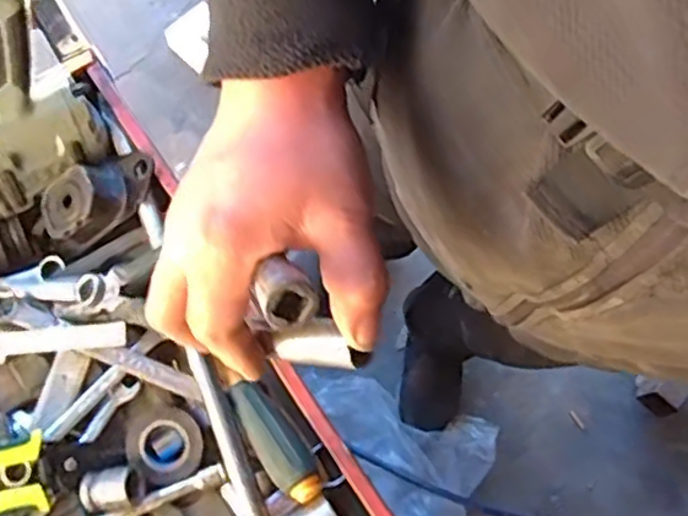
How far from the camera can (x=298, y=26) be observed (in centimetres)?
33.8

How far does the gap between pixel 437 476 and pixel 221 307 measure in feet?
3.24

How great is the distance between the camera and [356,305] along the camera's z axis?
0.34 meters

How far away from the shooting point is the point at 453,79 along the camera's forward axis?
0.36 meters

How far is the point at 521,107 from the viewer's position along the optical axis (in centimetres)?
32.9

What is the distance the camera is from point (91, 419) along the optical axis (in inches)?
22.06

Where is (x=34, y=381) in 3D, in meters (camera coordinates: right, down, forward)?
(-0.249, 0.099, 0.573)

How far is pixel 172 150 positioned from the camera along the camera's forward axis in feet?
4.93

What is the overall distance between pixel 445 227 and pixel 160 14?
1.32 metres

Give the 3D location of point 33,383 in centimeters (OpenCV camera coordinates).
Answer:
(-25.0, 10.0, 57.3)

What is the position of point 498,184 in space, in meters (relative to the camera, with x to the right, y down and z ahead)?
(0.071, -0.034, 0.355)

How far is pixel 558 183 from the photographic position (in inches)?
12.72

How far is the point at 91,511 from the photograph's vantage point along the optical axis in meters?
0.54

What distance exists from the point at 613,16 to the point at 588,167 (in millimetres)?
126

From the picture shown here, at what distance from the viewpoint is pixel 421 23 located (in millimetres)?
365

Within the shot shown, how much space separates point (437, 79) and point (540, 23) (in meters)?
0.15
